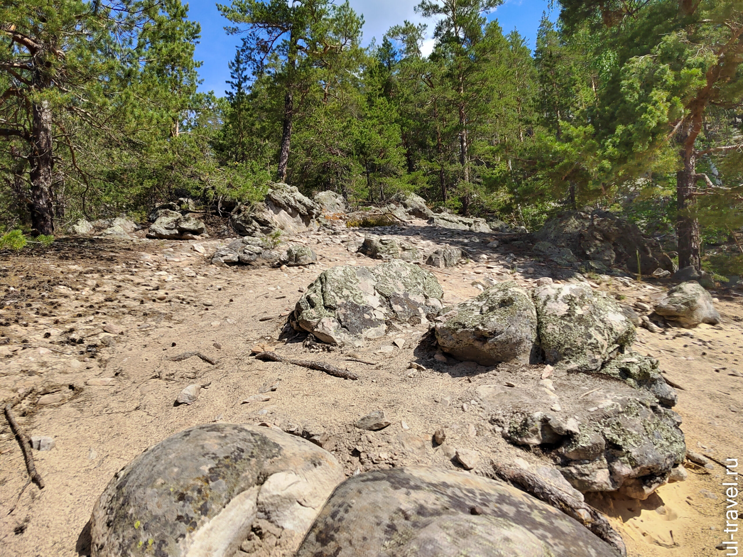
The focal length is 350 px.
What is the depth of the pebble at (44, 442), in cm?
257.2
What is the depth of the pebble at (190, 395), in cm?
319.1
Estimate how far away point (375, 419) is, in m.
2.703
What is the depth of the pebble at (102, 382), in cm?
354.7
